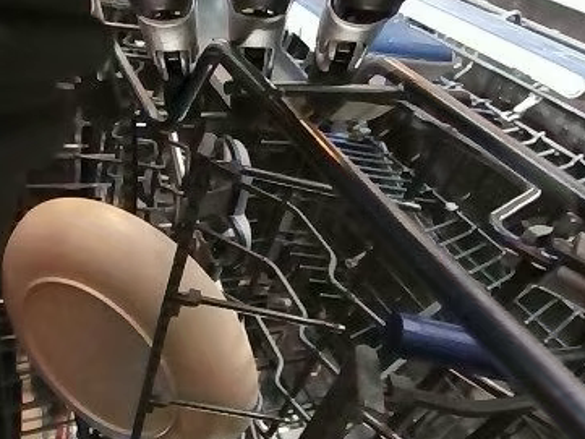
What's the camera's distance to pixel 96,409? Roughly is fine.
0.37m
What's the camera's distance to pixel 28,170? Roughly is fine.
0.07m
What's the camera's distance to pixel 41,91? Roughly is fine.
0.06m
